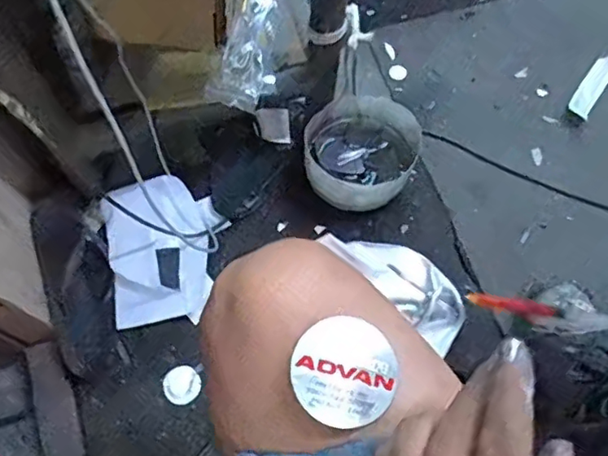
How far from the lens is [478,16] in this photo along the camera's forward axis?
3.157 ft

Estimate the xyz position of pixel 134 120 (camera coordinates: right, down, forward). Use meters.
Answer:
(-0.225, -0.143, 0.759)

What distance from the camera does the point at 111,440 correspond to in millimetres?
701

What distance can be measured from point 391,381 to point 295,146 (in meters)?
0.601

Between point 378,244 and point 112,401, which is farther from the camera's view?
point 378,244

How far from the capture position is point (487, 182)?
87.0 cm

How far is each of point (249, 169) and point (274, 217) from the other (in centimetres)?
7.9

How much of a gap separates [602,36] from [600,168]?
0.275 metres

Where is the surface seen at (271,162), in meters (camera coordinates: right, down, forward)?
(-0.049, -0.098, 0.863)

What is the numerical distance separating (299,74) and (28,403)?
550 millimetres

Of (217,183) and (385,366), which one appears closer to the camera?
(385,366)

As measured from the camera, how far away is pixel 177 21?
681 millimetres

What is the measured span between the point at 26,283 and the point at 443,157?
1.961 ft

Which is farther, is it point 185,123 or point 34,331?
point 185,123

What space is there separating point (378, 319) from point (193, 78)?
481mm

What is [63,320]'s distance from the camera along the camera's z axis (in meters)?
0.712

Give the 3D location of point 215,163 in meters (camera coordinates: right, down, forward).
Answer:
(-0.129, -0.094, 0.833)

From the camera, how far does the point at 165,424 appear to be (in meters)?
0.720

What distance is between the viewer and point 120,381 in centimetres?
73.5

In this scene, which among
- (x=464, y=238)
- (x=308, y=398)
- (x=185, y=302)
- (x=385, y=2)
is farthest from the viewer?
(x=385, y=2)

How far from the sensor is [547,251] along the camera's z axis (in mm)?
839

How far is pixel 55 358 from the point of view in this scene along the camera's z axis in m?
0.715

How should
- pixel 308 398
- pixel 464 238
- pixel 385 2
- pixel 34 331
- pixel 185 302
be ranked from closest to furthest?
pixel 308 398 → pixel 34 331 → pixel 185 302 → pixel 464 238 → pixel 385 2
